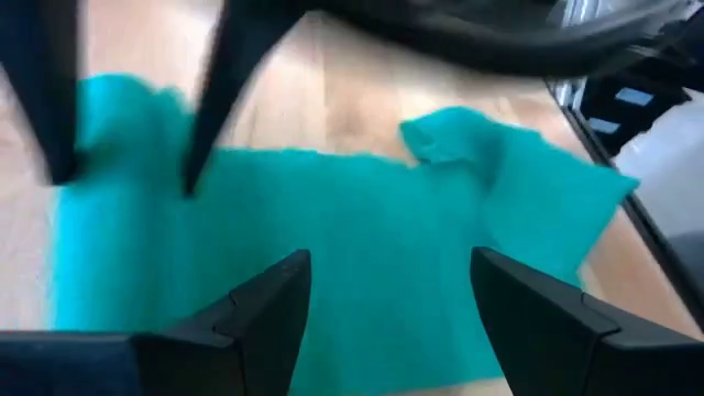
In camera coordinates, point (50, 273) has a depth of 10.3 cm.
The segment joining point (78, 114) and point (437, 202) has a length of 13.7 cm.
Measured point to point, point (449, 143) and point (260, 327) are 15.2 cm apart.
Comparing how far point (437, 202) and point (260, 327) are from the camera, the farther is point (437, 202).
Of point (350, 228) and point (600, 340), the camera is closer to point (600, 340).
